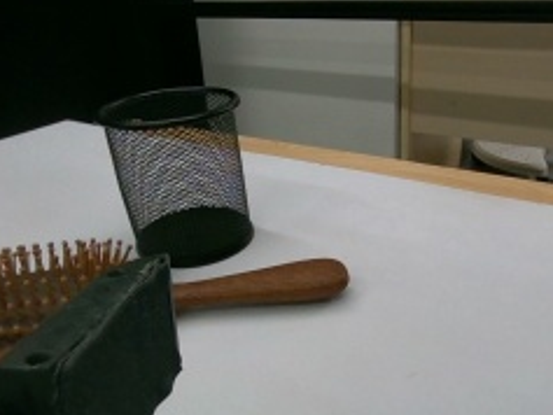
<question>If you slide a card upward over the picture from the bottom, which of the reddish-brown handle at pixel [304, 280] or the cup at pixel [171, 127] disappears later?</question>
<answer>The cup</answer>
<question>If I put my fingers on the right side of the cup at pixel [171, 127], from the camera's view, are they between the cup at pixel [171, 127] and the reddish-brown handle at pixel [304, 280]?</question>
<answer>Yes</answer>
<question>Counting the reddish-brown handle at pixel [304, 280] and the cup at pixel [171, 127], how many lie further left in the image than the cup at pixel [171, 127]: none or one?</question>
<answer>None</answer>
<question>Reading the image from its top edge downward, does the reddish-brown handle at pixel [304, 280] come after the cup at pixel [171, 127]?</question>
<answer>Yes</answer>
